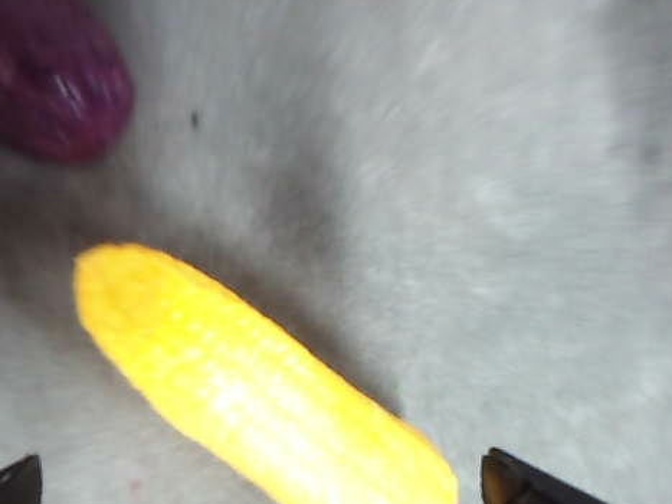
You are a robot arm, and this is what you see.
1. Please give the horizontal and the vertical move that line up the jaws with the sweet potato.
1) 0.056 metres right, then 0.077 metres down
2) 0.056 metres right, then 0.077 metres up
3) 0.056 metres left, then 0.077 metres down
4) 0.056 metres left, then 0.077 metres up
4
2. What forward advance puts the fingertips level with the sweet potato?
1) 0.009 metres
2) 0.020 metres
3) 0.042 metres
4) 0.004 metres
3
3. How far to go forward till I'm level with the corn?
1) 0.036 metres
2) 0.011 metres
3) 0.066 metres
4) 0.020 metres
1
